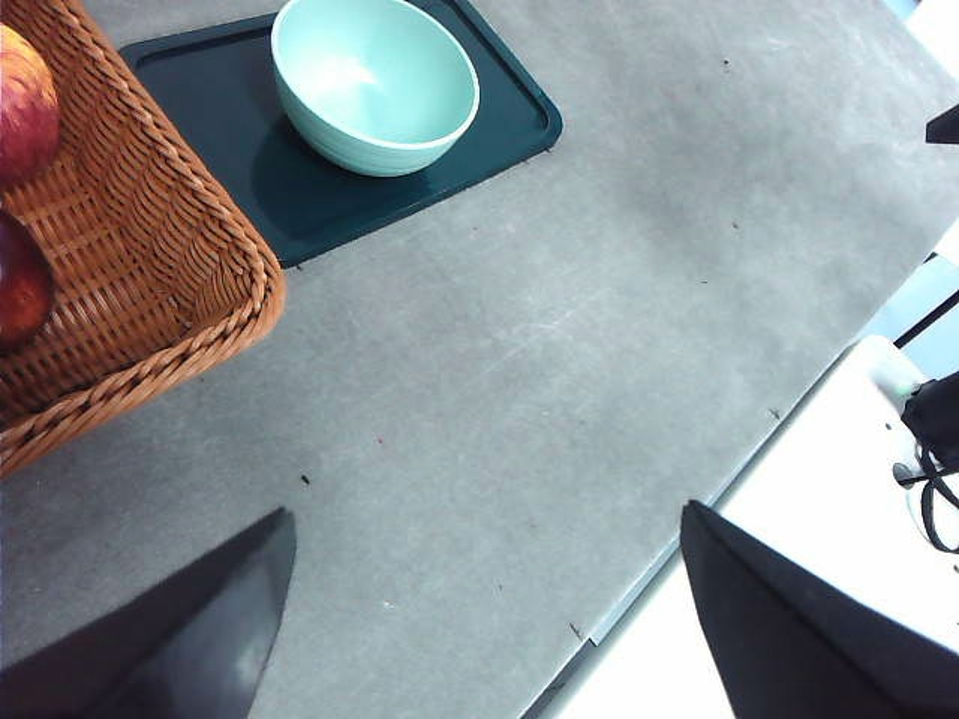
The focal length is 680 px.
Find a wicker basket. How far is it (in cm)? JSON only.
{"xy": [168, 277], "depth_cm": 33.7}
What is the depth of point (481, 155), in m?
0.468
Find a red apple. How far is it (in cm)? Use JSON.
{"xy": [27, 96], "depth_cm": 29.1}
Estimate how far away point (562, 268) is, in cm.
45.7
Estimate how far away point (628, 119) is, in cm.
55.0
